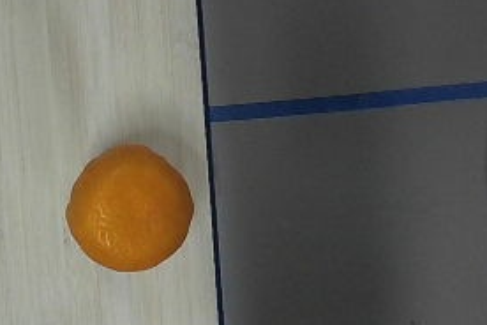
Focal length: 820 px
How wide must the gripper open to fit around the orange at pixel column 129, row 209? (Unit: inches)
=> Probably around 2.8 inches.
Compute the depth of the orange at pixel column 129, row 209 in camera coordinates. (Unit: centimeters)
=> Depth: 44.5 centimeters.
